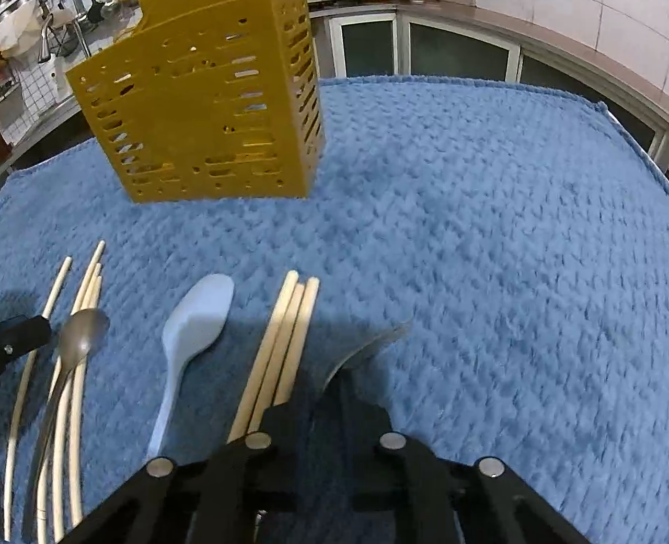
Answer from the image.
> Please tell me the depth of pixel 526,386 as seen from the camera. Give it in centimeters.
The camera is separated from pixel 526,386 by 11.9 cm.
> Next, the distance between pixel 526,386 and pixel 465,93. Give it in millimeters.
The segment joining pixel 526,386 and pixel 465,93 has a length of 314 mm.
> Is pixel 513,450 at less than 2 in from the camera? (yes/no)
no
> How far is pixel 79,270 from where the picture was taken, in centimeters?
The distance between the lens and pixel 79,270 is 18.6 cm.
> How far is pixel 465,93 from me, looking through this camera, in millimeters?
The depth of pixel 465,93 is 299 mm.
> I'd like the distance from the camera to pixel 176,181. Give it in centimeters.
The distance from the camera to pixel 176,181 is 20.1 cm.
